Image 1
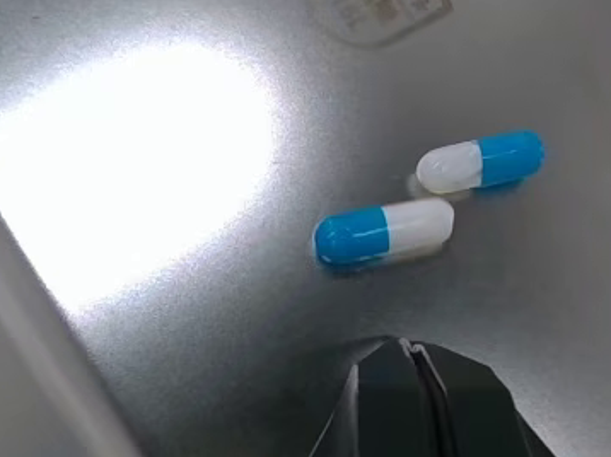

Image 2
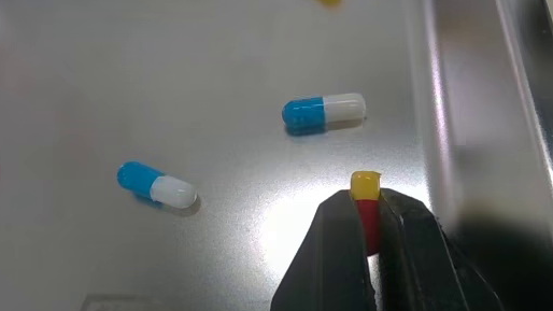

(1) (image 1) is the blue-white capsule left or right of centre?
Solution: right
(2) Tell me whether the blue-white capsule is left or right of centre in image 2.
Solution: left
